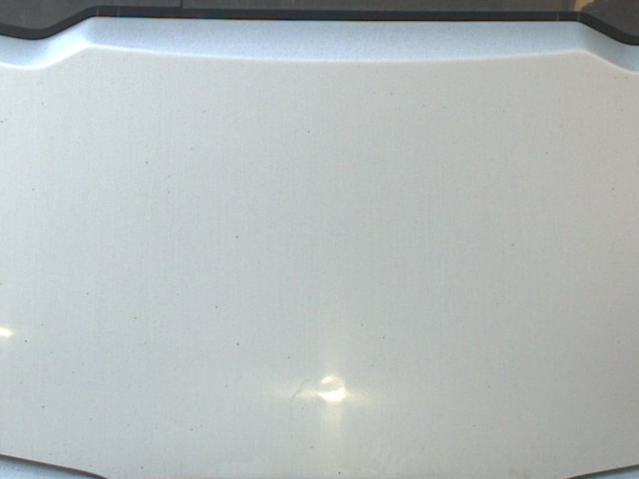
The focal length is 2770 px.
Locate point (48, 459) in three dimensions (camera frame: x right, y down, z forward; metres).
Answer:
(-0.59, 0.48, 6.08)

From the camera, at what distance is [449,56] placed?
19.8 ft

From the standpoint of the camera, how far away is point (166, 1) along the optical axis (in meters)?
6.08

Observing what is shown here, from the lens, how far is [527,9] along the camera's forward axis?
609cm

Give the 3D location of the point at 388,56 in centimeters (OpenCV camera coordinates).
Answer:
(15, -40, 605)

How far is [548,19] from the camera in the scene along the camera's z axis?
6.11 m

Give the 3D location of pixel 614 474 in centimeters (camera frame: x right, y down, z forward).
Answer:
(65, 51, 613)

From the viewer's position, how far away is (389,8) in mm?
6150

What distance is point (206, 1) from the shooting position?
6.06 meters

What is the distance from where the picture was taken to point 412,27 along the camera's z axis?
612 cm

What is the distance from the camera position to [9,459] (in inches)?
239

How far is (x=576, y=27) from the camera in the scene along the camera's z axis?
20.1 ft
